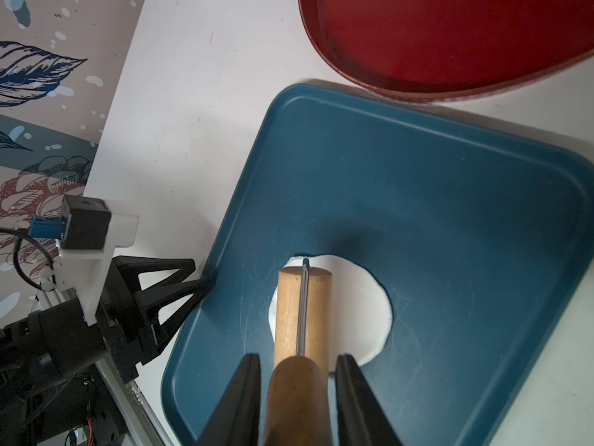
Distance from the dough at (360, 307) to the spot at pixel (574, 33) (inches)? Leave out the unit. 9
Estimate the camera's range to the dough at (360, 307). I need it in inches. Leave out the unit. 8
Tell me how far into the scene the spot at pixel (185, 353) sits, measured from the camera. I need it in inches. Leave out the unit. 13
